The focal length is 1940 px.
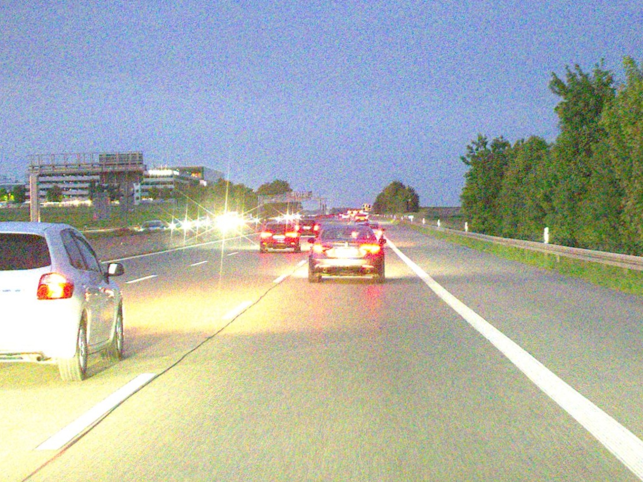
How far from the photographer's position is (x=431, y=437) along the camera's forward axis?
13771 millimetres

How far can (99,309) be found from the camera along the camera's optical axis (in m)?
18.2

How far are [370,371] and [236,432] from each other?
18.9 feet

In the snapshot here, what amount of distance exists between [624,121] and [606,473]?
52.5m

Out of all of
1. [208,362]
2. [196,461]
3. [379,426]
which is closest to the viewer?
[196,461]

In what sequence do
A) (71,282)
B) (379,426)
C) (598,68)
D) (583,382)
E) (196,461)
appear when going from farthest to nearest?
(598,68), (583,382), (71,282), (379,426), (196,461)

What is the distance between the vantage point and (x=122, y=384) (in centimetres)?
1822

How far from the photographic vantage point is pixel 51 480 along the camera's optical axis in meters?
11.5

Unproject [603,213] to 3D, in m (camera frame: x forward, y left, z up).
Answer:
(69.90, -10.20, 0.99)

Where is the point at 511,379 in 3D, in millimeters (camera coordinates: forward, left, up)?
(18875, -1854, -1342)

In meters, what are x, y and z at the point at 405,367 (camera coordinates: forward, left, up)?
(20.18, -0.88, -1.30)

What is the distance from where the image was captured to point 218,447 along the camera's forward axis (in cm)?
1322

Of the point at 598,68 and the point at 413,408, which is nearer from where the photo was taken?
the point at 413,408

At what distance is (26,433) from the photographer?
1399cm

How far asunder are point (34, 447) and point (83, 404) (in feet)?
10.1

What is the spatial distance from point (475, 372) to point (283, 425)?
5452 mm

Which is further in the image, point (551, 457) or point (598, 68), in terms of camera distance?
point (598, 68)

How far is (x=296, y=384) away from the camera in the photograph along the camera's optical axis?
18.1 meters

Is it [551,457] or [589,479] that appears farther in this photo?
[551,457]

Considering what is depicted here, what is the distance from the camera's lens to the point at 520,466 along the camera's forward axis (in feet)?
39.9

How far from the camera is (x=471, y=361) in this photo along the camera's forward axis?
68.9 ft

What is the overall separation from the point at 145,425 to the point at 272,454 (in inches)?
79.5

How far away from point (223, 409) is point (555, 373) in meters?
4.84
